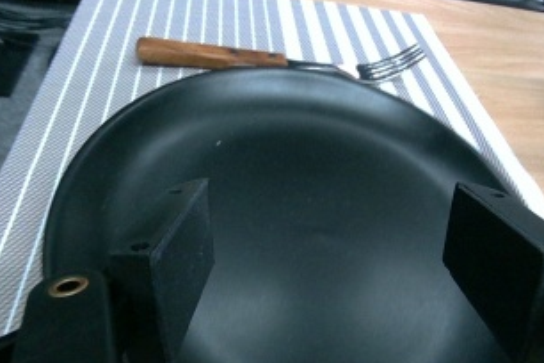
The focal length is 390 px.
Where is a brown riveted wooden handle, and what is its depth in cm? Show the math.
Pixel: (160, 50)
Endpoints: (137, 50), (287, 61)
Span in the image = sqrt((287 - 137)^2 + (61 - 50)^2) = 150 px
Actual span ≈ 9.9 cm
Depth = focal length * actual span / span in the image = 390 * 9.9 / 150 = 25.7 cm
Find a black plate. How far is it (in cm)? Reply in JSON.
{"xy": [338, 324], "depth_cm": 16.1}
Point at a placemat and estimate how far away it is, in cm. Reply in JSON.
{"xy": [324, 31], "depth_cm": 32.8}
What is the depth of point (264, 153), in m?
0.211
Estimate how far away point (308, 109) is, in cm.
23.1
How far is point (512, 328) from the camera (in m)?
0.078
